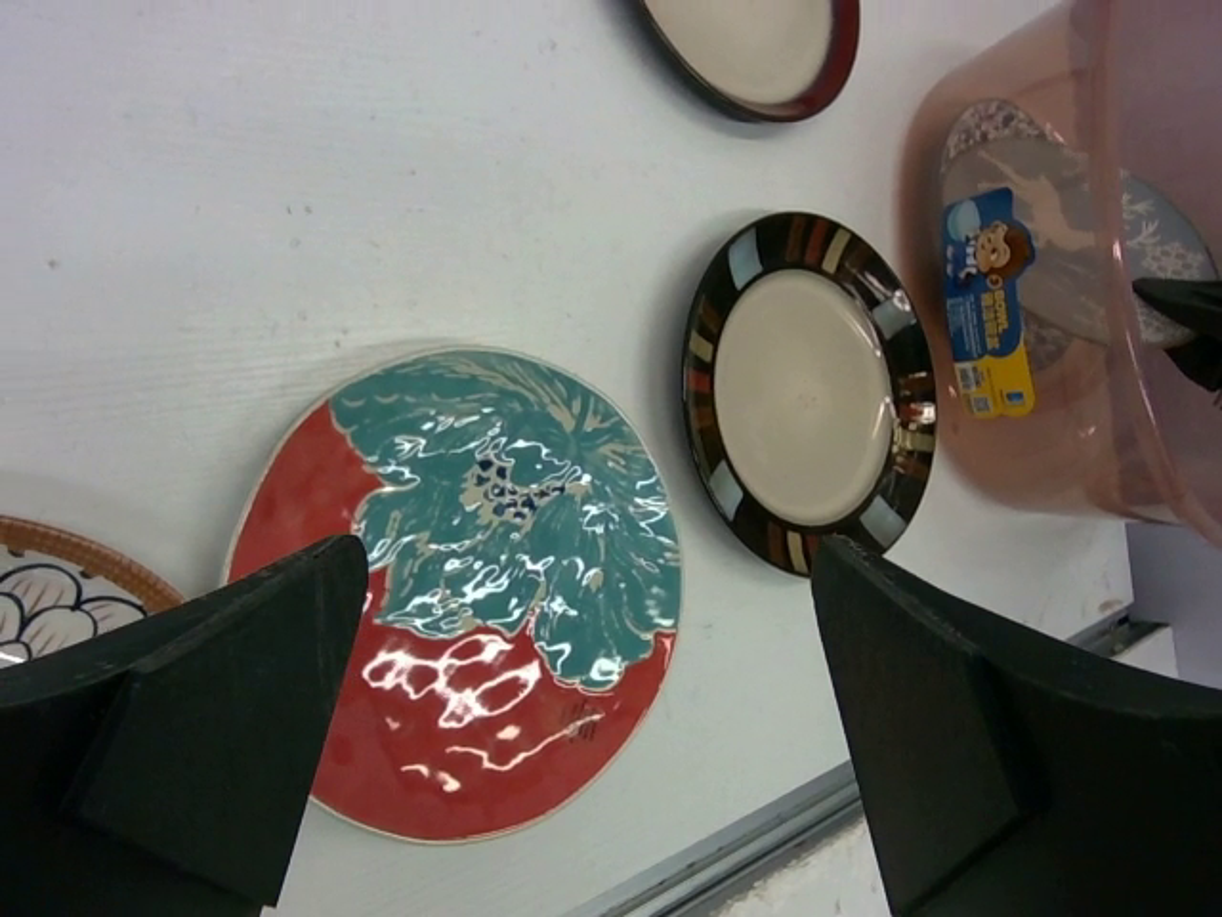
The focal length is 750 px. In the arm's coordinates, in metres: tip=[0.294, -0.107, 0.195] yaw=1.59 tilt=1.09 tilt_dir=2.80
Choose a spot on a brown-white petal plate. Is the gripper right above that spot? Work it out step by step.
Brown-white petal plate: at (69, 591)
Spot straight below the gripper: (341, 546)
Gap right in the picture ≈ -0.092 m
Gap up in the picture ≈ -0.015 m
Picture right, in the arm's axes = (cos(yaw), sin(yaw)) = (cos(1.59), sin(1.59)) = (-0.019, 1.000)
Picture up, in the arm's axes = (-sin(yaw), cos(yaw)) = (-1.000, -0.019)
Move = gap right × picture right + gap up × picture up = -0.092 × (-0.019, 1.000) + (-0.015) × (-1.000, -0.019) = (0.017, -0.092) m
New position = tip + move = (0.294, -0.107) + (0.017, -0.092) = (0.311, -0.199) m
Distance to move = √(0.017² + (-0.092)²) = 0.094 m
Lined up (within 0.02 m)? 0.094 ≥ 0.02, so no
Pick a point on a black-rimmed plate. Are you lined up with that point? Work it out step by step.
Black-rimmed plate: at (808, 371)
Spot straight below the gripper: (341, 546)
Gap right in the picture ≈ 0.281 m
Gap up in the picture ≈ 0.108 m
Picture right, in the arm's axes = (cos(yaw), sin(yaw)) = (cos(1.59), sin(1.59)) = (-0.019, 1.000)
Picture up, in the arm's axes = (-sin(yaw), cos(yaw)) = (-1.000, -0.019)
Move = gap right × picture right + gap up × picture up = 0.281 × (-0.019, 1.000) + 0.108 × (-1.000, -0.019) = (-0.113, 0.279) m
New position = tip + move = (0.294, -0.107) + (-0.113, 0.279) = (0.181, 0.172) m
Distance to move = √((-0.113)² + 0.279²) = 0.301 m
Lined up (within 0.02 m)? 0.301 ≥ 0.02, so no
